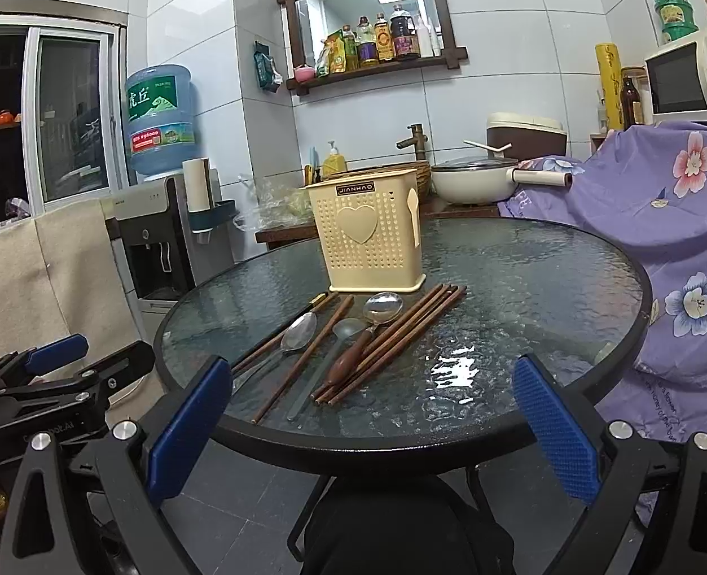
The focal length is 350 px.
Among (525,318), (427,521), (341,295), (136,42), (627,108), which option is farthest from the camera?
(136,42)

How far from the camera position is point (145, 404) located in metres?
1.126

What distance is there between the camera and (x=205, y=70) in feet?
3.424

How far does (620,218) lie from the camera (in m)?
0.631

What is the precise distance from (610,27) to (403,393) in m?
1.659

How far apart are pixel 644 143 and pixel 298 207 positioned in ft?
3.763

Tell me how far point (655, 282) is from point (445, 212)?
24.10 inches

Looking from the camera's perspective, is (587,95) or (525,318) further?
(587,95)

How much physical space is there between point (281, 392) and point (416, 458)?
0.451ft

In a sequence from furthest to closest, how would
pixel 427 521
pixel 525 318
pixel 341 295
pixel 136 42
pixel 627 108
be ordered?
pixel 136 42, pixel 627 108, pixel 341 295, pixel 525 318, pixel 427 521

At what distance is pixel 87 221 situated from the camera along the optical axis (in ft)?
3.126

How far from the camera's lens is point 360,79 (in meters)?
1.286

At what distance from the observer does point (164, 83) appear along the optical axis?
0.902 metres

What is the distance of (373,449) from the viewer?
211mm

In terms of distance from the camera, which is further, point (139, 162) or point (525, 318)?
point (139, 162)

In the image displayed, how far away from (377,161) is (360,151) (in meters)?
0.086

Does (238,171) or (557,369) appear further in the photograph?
(238,171)

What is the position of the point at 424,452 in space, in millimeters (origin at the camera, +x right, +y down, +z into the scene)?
(45, 108, 206)

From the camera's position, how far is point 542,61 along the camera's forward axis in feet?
3.403

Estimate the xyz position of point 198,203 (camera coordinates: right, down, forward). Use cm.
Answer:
(-49.8, -25.9, 100.6)

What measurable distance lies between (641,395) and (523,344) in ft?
1.773

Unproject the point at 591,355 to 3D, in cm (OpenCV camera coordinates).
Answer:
(20.6, 6.5, 24.9)

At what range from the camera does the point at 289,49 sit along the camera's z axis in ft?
4.250
